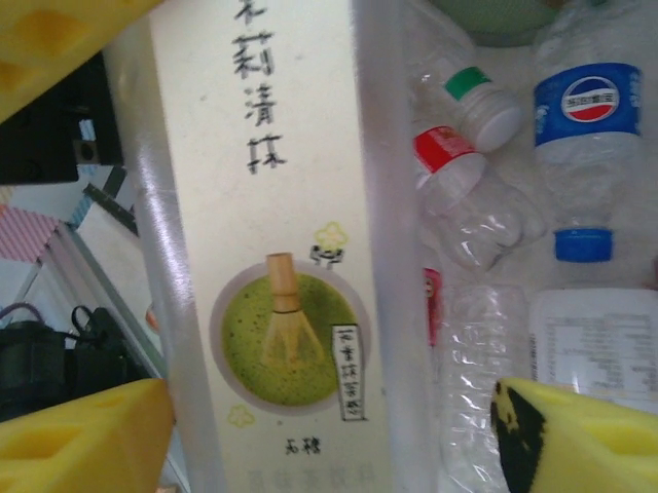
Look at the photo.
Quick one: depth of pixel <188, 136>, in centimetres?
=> 6.9 cm.
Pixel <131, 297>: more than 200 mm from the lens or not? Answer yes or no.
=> Yes.
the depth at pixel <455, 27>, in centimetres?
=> 30.4 cm.
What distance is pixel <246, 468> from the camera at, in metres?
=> 0.080 m.
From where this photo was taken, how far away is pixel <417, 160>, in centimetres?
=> 27.1 cm.
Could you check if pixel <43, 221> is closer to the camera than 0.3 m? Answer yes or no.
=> No.
